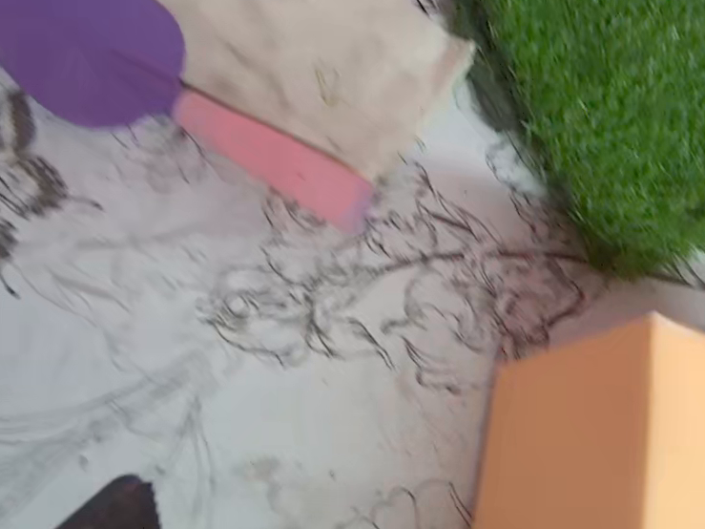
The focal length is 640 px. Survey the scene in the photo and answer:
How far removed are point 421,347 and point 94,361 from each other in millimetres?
141

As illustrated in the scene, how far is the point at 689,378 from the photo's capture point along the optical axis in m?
0.207

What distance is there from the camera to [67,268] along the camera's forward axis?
1.002 feet

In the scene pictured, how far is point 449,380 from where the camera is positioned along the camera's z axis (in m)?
0.329

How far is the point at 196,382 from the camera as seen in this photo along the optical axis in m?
0.305

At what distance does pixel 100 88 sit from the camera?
0.318m

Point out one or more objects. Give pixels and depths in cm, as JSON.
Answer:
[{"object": "purple trowel", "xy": [75, 37], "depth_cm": 31.8}]

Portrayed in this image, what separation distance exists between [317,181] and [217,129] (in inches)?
2.17

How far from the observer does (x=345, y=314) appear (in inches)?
12.84

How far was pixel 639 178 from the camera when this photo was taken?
35.7cm

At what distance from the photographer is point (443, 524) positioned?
31.1 centimetres

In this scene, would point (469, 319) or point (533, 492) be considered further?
point (469, 319)

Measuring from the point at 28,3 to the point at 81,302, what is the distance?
0.432 feet

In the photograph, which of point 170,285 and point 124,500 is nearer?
point 124,500

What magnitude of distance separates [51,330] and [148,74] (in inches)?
4.52

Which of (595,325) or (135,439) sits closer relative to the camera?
(135,439)

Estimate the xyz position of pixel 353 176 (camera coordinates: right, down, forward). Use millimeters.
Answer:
(2, -42, 317)

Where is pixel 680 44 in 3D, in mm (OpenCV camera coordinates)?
(221, -138, 386)
